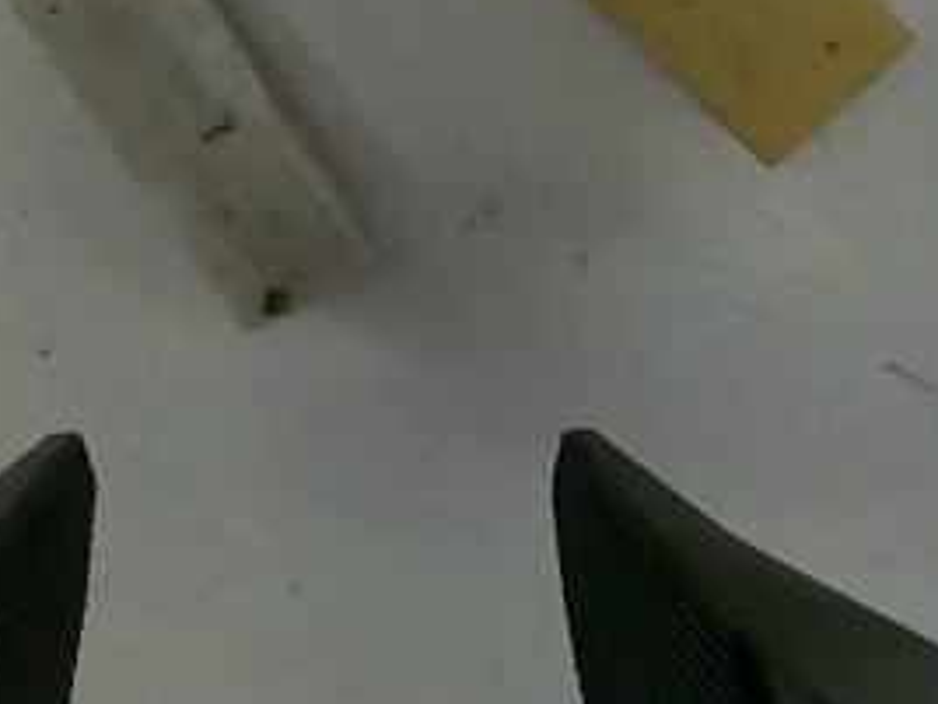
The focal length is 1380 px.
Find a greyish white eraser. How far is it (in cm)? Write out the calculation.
Location: (197, 110)
Edges: (123, 158), (264, 72)
Size in pixels = √((264 - 123)² + (158 - 72)²) = 165 px
Real size ≈ 2.1 cm
Distance from the camera = focal length · real size / size in pixels = 1380 · 2.1 / 165 = 17.6 cm
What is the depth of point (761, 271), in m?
0.18
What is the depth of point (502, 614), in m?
0.21
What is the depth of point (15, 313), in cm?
19.3
